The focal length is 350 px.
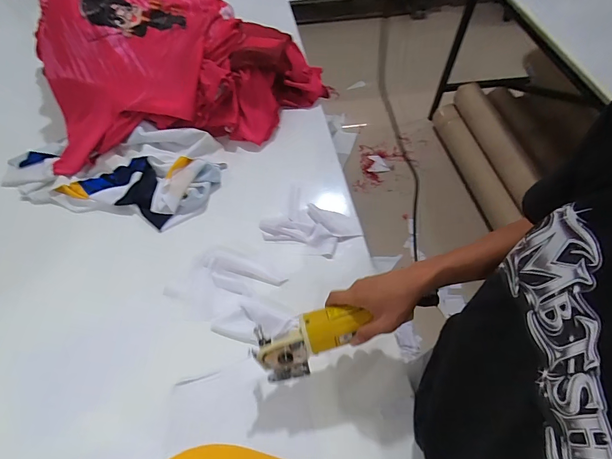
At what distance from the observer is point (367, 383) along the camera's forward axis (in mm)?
569

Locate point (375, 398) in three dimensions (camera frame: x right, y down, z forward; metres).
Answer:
(0.112, 0.273, 0.556)

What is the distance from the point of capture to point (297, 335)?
51.4cm

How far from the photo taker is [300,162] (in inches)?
35.16

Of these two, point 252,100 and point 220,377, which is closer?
point 220,377

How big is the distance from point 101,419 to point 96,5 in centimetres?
87.5

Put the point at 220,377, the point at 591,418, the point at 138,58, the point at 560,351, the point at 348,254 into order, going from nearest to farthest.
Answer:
the point at 591,418 < the point at 560,351 < the point at 220,377 < the point at 348,254 < the point at 138,58

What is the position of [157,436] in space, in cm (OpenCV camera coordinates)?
(-22.6, 31.7, 53.5)

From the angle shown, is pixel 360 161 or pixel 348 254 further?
pixel 360 161

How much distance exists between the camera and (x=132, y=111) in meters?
0.80

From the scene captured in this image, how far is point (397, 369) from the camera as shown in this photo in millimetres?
577

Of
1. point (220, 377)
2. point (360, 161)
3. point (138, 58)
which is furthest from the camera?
point (360, 161)

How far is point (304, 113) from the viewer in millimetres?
940

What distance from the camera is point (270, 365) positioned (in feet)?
1.72

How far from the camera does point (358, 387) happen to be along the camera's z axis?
566 mm

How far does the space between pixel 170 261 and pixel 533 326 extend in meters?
0.61

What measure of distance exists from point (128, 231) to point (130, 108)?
0.955ft

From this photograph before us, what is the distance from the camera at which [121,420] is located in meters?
0.56

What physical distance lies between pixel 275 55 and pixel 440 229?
147.3 cm

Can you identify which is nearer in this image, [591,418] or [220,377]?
[591,418]

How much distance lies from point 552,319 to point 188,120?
31.10 inches

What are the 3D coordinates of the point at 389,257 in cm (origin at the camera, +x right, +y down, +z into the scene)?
(37.6, 12.8, 155.2)

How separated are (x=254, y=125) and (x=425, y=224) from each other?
139.4 cm
